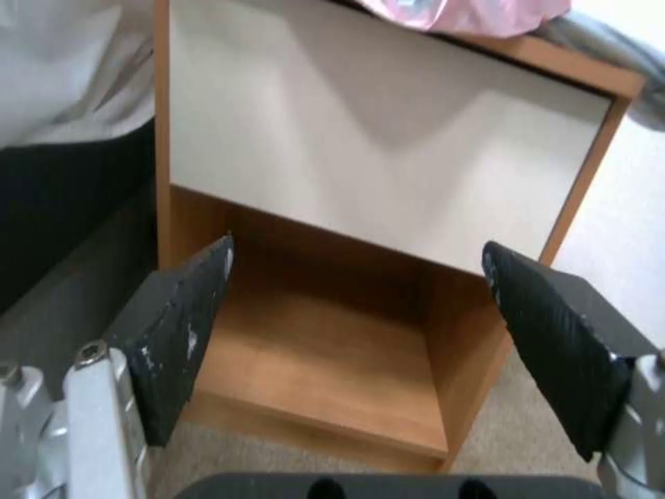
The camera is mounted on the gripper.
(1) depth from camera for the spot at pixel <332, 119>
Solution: It's about 28.0cm away.
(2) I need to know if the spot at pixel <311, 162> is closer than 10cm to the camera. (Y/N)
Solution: N
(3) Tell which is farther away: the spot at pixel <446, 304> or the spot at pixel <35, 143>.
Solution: It would be the spot at pixel <446, 304>.
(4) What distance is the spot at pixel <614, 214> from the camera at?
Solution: The spot at pixel <614, 214> sits about 64.5cm away.
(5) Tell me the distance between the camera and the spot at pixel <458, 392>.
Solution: Maybe 45.4cm.
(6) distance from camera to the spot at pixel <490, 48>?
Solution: I'd say 24.6cm.
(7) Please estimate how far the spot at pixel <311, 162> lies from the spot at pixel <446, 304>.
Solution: They're about 33.4cm apart.
